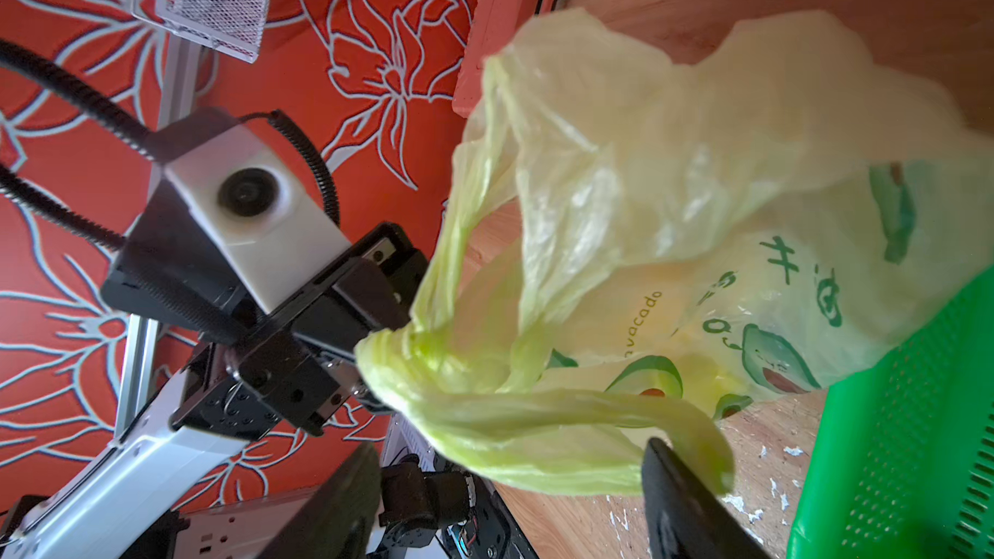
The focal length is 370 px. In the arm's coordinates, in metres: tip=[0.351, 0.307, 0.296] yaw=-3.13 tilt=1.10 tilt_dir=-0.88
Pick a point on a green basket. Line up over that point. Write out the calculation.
Green basket: at (925, 489)
Spot straight below the gripper: (537, 456)
Error right in the image ≈ 0.045 m
Error up in the image ≈ -0.039 m
Image right, in the arm's axes = (cos(yaw), sin(yaw)) = (cos(-3.13), sin(-3.13)) = (-1.000, -0.012)
Image up, in the arm's axes = (-sin(yaw), cos(yaw)) = (0.012, -1.000)
Move = error right × image right + error up × image up = 0.045 × (-1.000, -0.012) + (-0.039) × (0.012, -1.000) = (-0.045, 0.038) m
Target = tip + move = (0.351, 0.307) + (-0.045, 0.038) = (0.306, 0.345) m
Length of the move = √((-0.045)² + 0.038²) = 0.059 m
Already lined up (within 0.02 m)? 0.059 ≥ 0.02, so no
